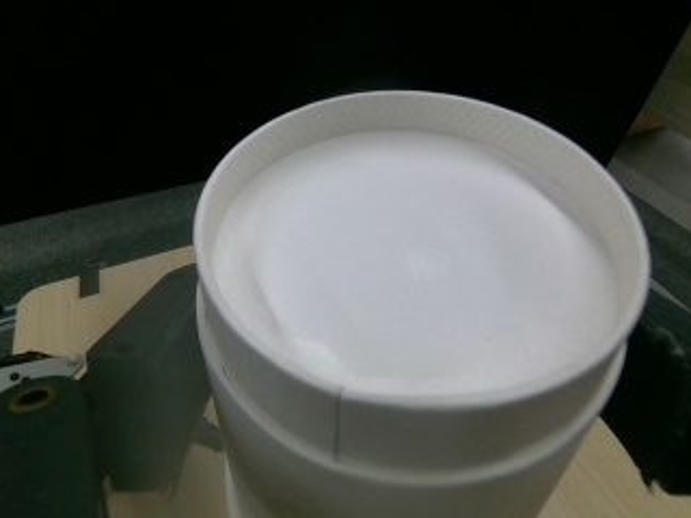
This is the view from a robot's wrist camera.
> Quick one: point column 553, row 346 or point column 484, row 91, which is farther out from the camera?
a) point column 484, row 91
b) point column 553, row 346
a
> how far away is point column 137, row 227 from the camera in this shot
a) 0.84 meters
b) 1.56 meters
b
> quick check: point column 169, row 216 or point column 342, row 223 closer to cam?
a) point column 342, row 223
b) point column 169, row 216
a
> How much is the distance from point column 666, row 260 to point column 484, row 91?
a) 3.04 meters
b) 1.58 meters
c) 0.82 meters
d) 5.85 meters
c
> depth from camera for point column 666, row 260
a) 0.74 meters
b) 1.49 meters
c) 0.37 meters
b
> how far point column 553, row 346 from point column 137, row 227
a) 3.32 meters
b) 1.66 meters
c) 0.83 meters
b
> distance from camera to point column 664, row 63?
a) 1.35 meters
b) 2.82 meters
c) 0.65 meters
a
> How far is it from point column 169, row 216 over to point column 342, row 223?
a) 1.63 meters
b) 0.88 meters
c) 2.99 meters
a
